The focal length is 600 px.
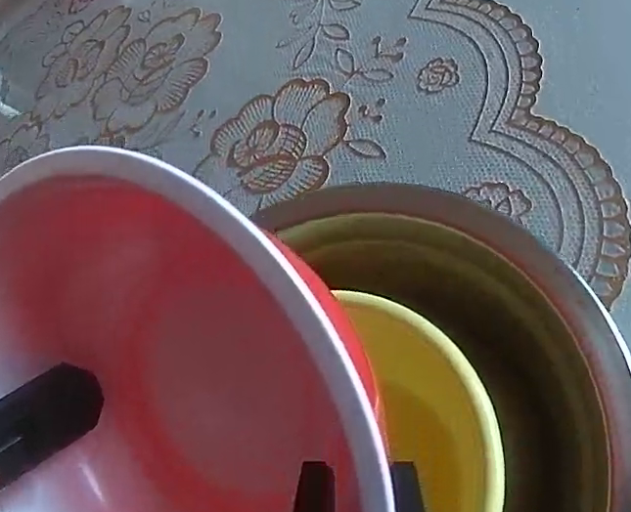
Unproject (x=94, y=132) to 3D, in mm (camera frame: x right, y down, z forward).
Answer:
(-149, -86, 383)

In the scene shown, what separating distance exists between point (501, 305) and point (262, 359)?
6.7cm

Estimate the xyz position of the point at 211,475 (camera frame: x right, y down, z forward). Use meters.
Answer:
(-0.026, 0.053, 0.138)

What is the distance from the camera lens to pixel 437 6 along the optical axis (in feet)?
0.906

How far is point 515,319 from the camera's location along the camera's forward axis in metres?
0.153

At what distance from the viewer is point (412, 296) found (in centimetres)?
17.4

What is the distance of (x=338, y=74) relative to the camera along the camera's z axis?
0.939 ft

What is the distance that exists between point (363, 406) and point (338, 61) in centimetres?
24.4

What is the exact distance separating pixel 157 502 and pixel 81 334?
0.152 feet

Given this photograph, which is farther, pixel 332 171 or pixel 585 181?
pixel 332 171

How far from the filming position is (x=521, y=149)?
0.725ft

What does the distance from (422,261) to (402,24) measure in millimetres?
162

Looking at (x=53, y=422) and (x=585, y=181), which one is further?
(x=585, y=181)

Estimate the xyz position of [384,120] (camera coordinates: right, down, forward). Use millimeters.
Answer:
(30, -60, 260)

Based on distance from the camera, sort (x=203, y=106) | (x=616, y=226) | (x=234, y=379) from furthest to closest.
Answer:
(x=203, y=106) → (x=616, y=226) → (x=234, y=379)

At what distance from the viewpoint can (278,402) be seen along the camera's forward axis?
0.130 metres

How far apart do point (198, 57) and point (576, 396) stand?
30.6 cm

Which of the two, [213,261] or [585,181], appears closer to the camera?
[213,261]

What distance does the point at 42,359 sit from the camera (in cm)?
13.5

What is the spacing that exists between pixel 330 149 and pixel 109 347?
0.516ft

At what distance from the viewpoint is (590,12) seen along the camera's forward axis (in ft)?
0.761

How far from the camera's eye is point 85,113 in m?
0.401

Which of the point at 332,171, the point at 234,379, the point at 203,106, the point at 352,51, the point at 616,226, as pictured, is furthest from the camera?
the point at 203,106
